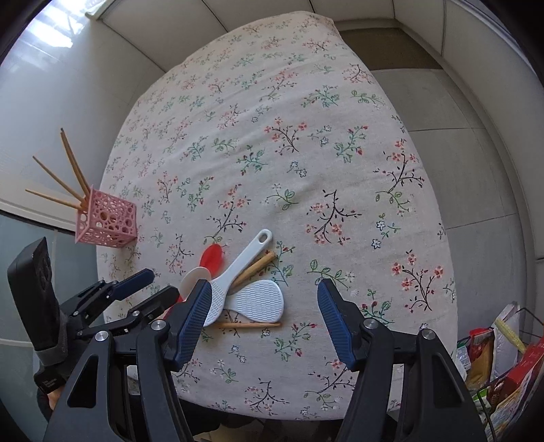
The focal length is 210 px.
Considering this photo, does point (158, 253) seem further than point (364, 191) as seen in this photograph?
Yes

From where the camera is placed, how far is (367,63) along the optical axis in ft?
1.797

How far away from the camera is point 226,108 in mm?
295

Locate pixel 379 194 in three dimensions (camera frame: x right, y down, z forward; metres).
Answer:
(0.112, -0.035, 0.182)

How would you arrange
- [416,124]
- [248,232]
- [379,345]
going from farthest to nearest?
[416,124] > [248,232] > [379,345]

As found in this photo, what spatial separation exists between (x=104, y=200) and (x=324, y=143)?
0.343 metres

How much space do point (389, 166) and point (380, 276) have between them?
111 millimetres

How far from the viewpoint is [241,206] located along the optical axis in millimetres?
243

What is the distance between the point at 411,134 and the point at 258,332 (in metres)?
0.635

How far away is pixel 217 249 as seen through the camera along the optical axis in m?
0.243

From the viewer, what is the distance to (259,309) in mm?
208

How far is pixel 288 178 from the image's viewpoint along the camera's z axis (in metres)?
0.225

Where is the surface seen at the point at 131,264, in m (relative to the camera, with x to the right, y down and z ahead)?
(-0.238, 0.062, 0.312)

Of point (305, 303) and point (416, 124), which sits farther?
point (416, 124)

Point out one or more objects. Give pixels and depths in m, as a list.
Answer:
- paddle (258,301): 0.210 m
- floral cloth (306,153): 0.221 m
- holder (106,220): 0.264 m

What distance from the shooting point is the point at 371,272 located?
17.4cm

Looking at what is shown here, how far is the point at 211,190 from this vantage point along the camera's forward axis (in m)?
0.265

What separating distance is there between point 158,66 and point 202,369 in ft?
4.143
